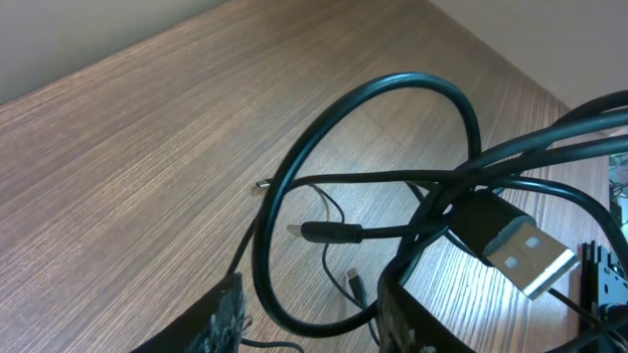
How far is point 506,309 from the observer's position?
43.9cm

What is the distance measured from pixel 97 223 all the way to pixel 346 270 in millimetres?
268

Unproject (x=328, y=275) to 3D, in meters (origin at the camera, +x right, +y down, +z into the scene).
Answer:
(0.017, 0.113, 0.374)

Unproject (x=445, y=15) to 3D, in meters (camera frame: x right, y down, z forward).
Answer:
(0.323, -0.396, 0.795)

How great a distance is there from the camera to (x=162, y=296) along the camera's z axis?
1.010ft

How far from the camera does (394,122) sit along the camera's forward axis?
1.776 feet

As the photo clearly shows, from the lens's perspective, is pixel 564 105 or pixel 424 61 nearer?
pixel 424 61

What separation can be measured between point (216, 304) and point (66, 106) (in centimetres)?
40.2

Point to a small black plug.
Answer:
(329,232)

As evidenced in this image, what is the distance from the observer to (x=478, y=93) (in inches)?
26.62

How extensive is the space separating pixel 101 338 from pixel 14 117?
247 millimetres

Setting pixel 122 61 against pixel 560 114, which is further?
pixel 560 114

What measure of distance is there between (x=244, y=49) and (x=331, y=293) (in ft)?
1.230

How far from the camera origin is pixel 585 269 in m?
0.523

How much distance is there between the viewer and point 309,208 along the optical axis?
40.8 centimetres

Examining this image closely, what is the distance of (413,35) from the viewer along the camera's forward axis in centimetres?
69.7

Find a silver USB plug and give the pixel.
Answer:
(521, 253)

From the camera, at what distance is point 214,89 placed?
44.5 cm

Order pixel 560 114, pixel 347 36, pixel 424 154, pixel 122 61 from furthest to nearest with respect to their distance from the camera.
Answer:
pixel 560 114, pixel 347 36, pixel 424 154, pixel 122 61
